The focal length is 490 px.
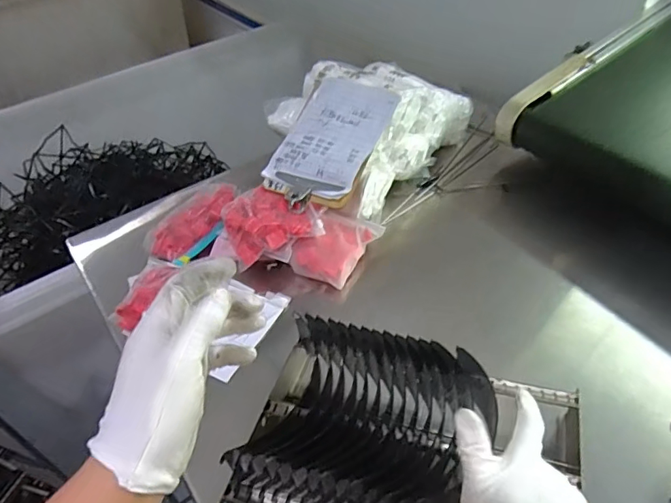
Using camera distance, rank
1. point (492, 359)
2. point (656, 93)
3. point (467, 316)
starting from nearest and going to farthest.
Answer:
point (492, 359) < point (467, 316) < point (656, 93)

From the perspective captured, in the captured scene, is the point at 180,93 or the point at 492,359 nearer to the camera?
the point at 492,359

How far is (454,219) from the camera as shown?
2.616 feet

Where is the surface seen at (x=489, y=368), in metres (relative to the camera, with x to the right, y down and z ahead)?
(0.188, 0.143, 0.588)

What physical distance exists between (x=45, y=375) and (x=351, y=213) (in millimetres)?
710

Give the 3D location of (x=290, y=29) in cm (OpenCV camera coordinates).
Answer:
(-15.6, -77.9, 171.1)

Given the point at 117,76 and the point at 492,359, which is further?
the point at 117,76

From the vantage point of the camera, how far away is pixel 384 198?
794 millimetres

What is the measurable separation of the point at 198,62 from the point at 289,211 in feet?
3.856

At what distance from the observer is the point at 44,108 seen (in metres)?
1.391

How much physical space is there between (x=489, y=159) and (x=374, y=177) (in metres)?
0.267

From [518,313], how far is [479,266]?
0.348 ft

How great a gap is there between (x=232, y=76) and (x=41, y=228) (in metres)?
0.845

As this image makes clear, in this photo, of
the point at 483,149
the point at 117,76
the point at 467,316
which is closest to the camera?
the point at 467,316

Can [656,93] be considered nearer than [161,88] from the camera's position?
Yes

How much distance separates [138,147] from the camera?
145.0 centimetres

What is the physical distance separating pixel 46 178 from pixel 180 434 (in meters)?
1.310

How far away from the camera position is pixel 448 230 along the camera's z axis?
30.87 inches

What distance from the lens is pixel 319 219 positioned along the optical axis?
0.712 metres

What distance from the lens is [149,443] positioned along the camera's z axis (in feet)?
0.918

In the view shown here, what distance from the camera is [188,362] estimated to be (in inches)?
11.53

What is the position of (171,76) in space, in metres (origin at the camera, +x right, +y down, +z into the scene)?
(-0.535, -0.575, 1.614)

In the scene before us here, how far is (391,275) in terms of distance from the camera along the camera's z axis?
2.410 ft
